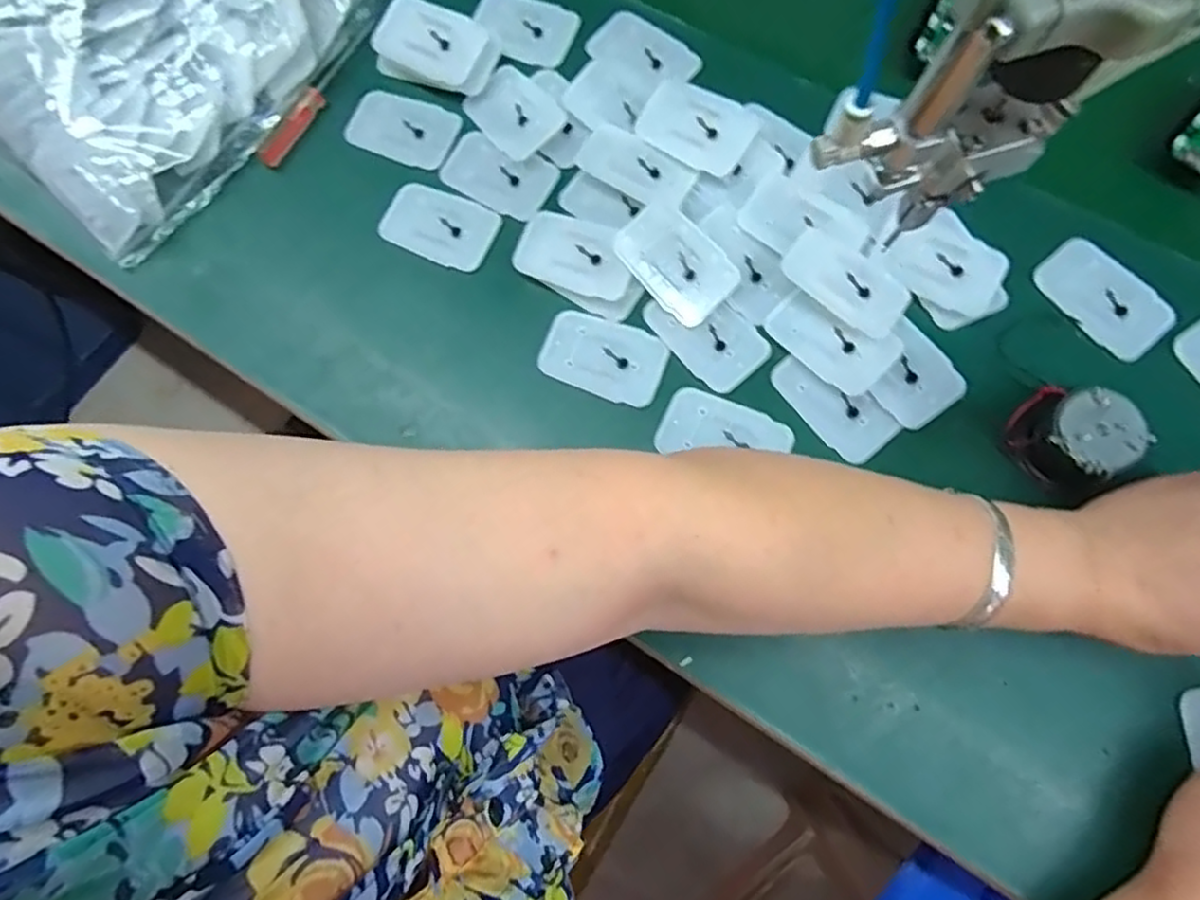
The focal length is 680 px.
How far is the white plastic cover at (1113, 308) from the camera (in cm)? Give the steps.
Edges: (1054, 250), (1153, 345)
True size ~ 7.8 cm
Size in pixels = sqrt((1153 - 1054)**2 + (345 - 250)**2) = 137 px
Depth = focal length * true size / size in pixels = 680 * 7.8 / 137 = 38.7 cm
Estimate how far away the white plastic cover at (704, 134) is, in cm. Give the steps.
Edges: (648, 99), (745, 153)
True size ~ 6.7 cm
Size in pixels = sqrt((745 - 648)**2 + (153 - 99)**2) = 111 px
Depth = focal length * true size / size in pixels = 680 * 6.7 / 111 = 41.0 cm
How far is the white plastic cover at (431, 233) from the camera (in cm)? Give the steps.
Edges: (390, 204), (489, 248)
True size ~ 6.7 cm
Size in pixels = sqrt((489 - 390)**2 + (248 - 204)**2) = 108 px
Depth = focal length * true size / size in pixels = 680 * 6.7 / 108 = 42.2 cm
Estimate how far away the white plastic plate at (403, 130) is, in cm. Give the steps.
Edges: (354, 110), (452, 146)
True size ~ 6.8 cm
Size in pixels = sqrt((452 - 354)**2 + (146 - 110)**2) = 104 px
Depth = focal length * true size / size in pixels = 680 * 6.8 / 104 = 44.5 cm
